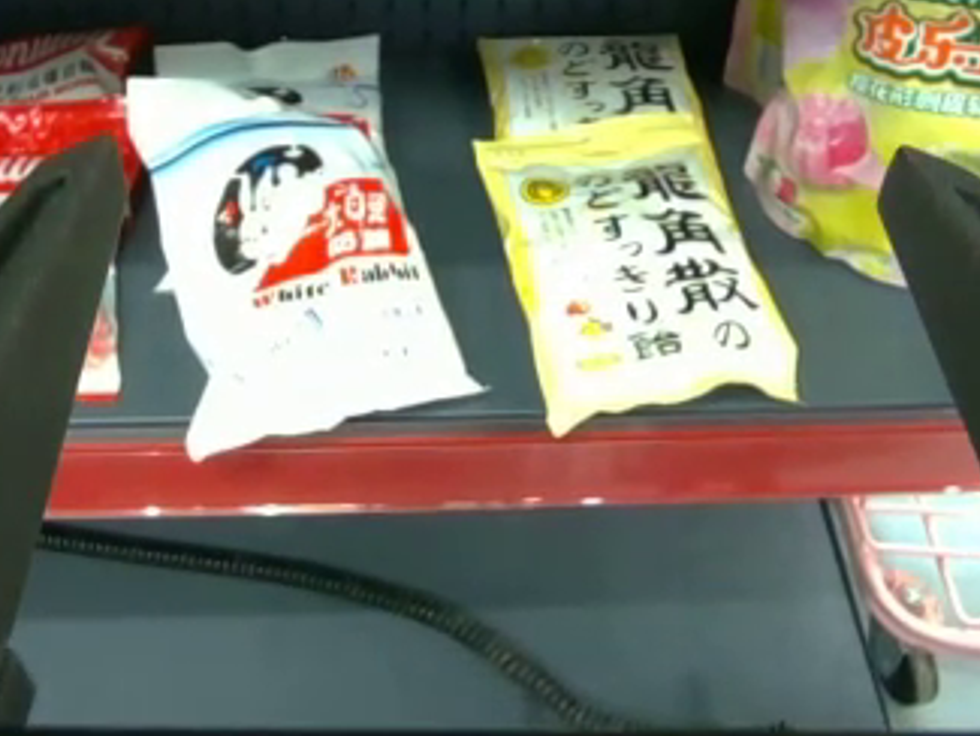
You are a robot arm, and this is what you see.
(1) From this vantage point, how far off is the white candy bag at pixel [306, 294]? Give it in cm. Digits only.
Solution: 44.5
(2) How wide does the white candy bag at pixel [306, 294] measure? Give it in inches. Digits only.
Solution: 4.4
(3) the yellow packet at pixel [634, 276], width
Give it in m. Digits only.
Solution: 0.116
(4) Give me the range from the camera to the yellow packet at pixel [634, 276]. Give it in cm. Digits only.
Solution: 48.1
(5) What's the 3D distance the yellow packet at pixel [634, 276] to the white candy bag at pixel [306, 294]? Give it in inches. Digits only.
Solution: 6.2
